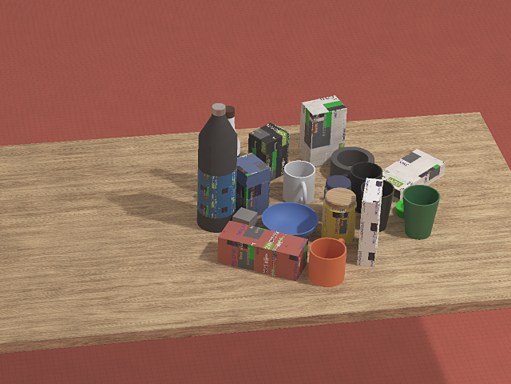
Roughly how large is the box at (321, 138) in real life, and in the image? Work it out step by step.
Actual size ≈ 16.6 cm
Endpoints: (320, 165), (324, 97)
Size in the image = sqrt((324 - 320)^2 + (165 - 97)^2) = 68 px
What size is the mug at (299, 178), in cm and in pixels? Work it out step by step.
Actual size ≈ 10.2 cm
Endpoints: (298, 202), (300, 161)
Size in the image = sqrt((300 - 298)^2 + (202 - 161)^2) = 41 px
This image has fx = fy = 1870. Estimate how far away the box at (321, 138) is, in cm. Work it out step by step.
Distance from the camera = focal length * actual size / size in the image = 1870 * 16.6 / 68 = 456.5 cm
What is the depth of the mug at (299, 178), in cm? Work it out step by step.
Distance from the camera = focal length * actual size / size in the image = 1870 * 10.2 / 41 = 465.2 cm
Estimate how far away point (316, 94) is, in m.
6.061
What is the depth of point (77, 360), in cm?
490.7
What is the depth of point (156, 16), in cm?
646.0
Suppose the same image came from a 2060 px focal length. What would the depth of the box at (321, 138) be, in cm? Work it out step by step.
Distance from the camera = focal length * actual size / size in the image = 2060 * 16.6 / 68 = 502.9 cm
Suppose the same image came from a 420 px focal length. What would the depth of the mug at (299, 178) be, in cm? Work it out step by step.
Distance from the camera = focal length * actual size / size in the image = 420 * 10.2 / 41 = 104.5 cm
